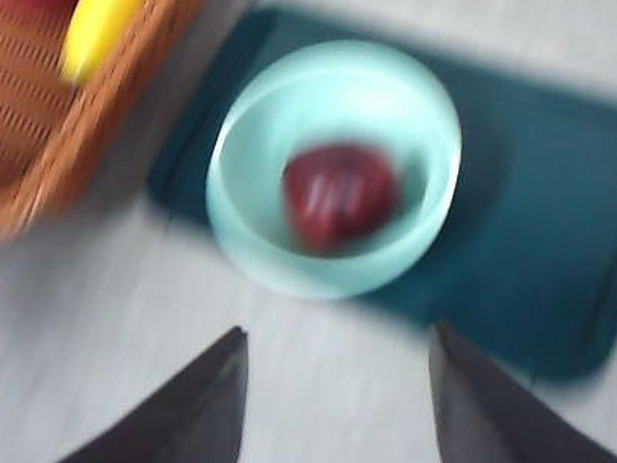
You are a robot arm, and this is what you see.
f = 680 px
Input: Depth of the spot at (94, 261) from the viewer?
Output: I'd estimate 0.403 m.
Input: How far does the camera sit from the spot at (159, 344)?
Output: Around 0.379 m.
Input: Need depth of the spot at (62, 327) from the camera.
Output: Roughly 0.395 m.
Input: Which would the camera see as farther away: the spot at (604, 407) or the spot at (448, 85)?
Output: The spot at (448, 85) lies farther out.
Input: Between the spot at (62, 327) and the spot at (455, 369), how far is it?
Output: They're about 0.335 m apart.
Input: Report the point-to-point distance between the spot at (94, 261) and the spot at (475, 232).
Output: ~0.217 m
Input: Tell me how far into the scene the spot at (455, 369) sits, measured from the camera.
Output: Roughly 0.102 m from the viewpoint.
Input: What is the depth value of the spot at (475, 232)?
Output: 0.352 m from the camera.
